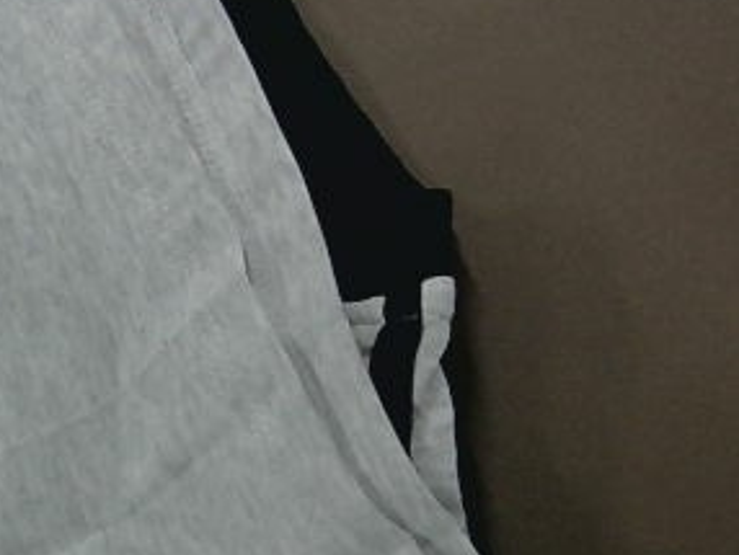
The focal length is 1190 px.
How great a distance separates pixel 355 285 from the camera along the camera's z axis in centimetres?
27.2

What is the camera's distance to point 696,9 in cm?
27.3

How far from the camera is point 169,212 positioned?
0.968 feet

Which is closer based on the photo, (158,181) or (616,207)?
(616,207)

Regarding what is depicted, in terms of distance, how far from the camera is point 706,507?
24.9 centimetres

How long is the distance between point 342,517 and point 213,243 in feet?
0.242

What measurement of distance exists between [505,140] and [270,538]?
0.345 ft

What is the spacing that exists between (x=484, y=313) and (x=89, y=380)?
0.322ft

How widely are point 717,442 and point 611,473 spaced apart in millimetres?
22

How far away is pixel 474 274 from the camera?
273mm

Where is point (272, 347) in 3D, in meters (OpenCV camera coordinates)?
(-0.022, 0.016, 0.276)

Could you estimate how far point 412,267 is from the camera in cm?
26.8

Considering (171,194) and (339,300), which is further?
(171,194)

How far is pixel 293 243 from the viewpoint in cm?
28.2

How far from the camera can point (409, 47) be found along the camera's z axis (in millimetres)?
289

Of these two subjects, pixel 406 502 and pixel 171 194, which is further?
pixel 171 194

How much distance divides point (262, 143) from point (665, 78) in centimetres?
9.3

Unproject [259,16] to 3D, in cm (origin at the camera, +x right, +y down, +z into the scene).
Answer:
(-2.8, -6.5, 30.2)

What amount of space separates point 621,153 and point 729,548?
86mm

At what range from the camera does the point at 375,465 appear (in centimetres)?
26.1

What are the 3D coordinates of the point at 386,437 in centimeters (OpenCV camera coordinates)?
(0.4, 3.5, 25.8)
